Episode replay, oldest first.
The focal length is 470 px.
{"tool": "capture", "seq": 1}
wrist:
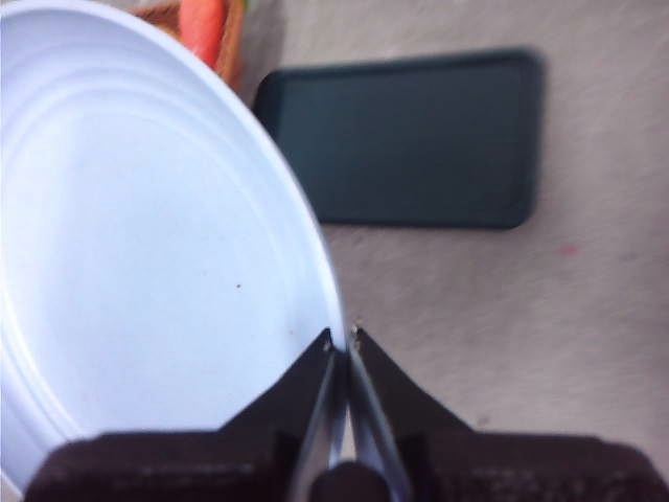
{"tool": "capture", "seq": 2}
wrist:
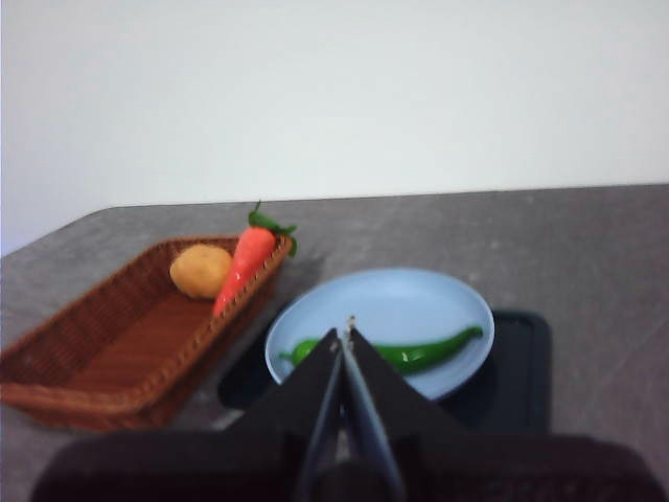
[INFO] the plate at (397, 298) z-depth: 18.6 inches
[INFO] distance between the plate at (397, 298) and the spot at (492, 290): 3.9 inches
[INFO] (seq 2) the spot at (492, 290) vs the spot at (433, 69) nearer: the spot at (492, 290)
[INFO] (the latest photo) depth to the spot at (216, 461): 2.1 inches
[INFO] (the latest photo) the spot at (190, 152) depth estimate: 34.1 inches
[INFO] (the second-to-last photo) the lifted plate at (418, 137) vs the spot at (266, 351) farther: the lifted plate at (418, 137)
